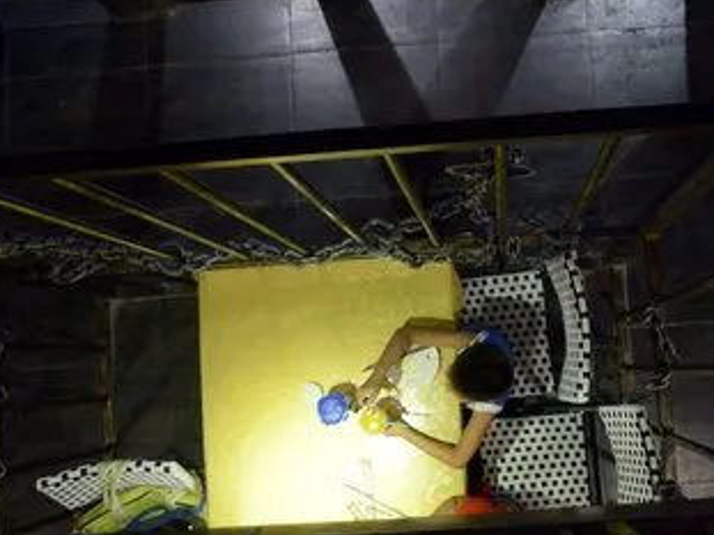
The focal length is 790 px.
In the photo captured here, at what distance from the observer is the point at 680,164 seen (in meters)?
3.22

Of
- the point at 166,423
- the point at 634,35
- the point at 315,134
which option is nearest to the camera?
the point at 315,134

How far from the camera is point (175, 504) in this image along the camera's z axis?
3.26 metres

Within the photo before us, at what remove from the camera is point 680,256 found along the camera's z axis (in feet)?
10.5

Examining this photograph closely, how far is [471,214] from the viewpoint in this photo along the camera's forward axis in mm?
3212

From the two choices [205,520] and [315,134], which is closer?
[315,134]

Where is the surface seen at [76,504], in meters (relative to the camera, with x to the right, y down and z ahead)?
(-1.15, 0.98, 3.43)

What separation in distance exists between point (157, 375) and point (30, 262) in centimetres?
107

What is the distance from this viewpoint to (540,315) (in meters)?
3.31

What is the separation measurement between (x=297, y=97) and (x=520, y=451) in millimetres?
1785

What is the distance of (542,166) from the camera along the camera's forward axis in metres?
3.19

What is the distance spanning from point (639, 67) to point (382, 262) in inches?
52.5

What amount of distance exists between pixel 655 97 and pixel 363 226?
1321 mm

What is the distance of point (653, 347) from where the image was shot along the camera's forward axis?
3174 mm

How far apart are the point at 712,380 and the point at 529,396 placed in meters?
0.80

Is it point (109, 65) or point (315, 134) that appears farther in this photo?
point (109, 65)

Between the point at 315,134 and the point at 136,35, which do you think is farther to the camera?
the point at 136,35

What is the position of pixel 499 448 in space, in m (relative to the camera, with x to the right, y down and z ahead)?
(0.62, 0.79, 3.38)

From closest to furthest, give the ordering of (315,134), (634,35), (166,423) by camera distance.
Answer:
(315,134), (634,35), (166,423)

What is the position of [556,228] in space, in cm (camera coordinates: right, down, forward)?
(77, -15, 297)

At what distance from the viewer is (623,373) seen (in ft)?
10.9

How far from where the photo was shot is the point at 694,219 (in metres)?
3.20

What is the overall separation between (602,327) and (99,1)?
2515 millimetres
